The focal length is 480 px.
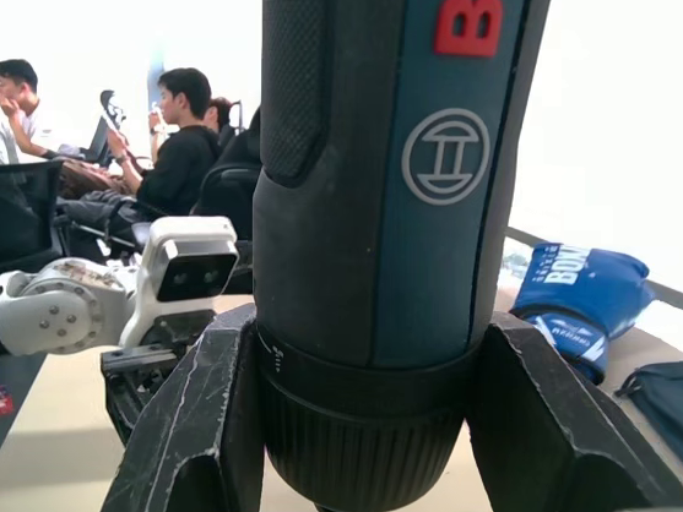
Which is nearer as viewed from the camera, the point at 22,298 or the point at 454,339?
the point at 454,339

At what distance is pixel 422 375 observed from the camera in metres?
0.07

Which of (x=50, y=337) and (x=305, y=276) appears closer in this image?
(x=305, y=276)

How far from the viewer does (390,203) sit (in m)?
0.06

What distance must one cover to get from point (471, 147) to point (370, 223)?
0.02 m

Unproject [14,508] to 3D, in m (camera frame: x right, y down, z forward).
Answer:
(-0.216, 0.167, 0.308)

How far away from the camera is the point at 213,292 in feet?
0.99

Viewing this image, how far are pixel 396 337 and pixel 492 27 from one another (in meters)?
0.04

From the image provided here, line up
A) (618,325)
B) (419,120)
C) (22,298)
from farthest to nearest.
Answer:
(618,325) → (22,298) → (419,120)

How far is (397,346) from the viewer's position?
6.7 centimetres

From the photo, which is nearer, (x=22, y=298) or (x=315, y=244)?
(x=315, y=244)

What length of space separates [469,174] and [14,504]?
38.5 centimetres

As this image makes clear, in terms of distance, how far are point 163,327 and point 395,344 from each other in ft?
0.84

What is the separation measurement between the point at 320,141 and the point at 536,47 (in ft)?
0.10

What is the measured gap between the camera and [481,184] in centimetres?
6.3

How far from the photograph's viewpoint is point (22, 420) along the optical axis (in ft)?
1.25

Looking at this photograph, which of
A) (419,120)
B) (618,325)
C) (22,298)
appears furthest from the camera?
(618,325)

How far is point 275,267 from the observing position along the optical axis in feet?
0.23

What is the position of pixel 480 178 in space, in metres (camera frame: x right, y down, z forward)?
(0.018, -0.010, 0.063)

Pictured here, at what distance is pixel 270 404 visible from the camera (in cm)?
7.9

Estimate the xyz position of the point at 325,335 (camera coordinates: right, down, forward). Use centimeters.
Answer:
(-0.2, 1.1, 6.8)

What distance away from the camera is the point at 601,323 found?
606 millimetres
